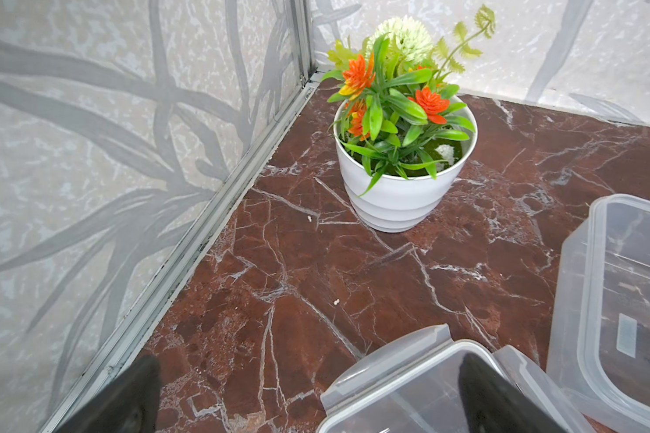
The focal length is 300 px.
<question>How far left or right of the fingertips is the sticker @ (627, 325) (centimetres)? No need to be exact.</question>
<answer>29 cm right, approximately.</answer>
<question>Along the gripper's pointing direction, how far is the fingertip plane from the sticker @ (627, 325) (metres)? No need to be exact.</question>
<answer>0.13 m.</answer>
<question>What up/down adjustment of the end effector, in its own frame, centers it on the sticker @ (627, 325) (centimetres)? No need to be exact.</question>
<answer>You'd move 13 cm down.</answer>
